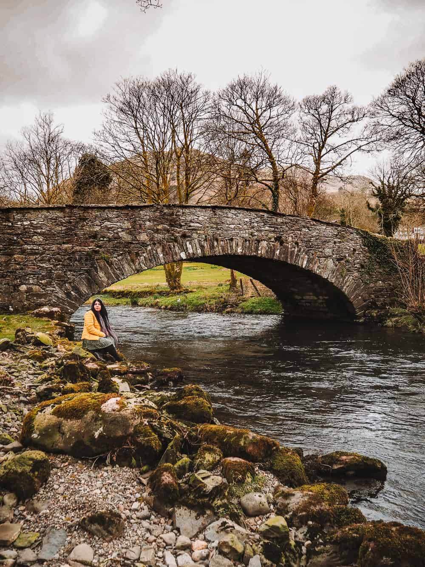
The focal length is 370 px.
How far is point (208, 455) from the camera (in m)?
3.807
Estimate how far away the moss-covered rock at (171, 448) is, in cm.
379.1
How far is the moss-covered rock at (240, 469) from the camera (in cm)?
361.5
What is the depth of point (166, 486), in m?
3.268
